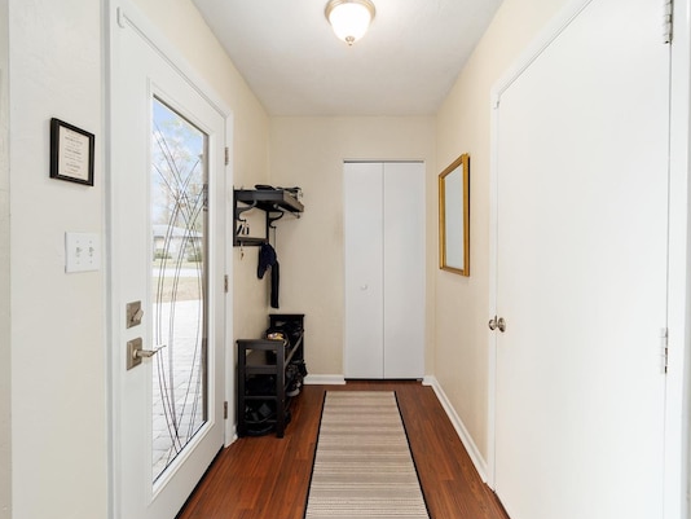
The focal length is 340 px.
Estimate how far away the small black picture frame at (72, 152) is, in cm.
99.6
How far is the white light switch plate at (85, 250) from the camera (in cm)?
103.6
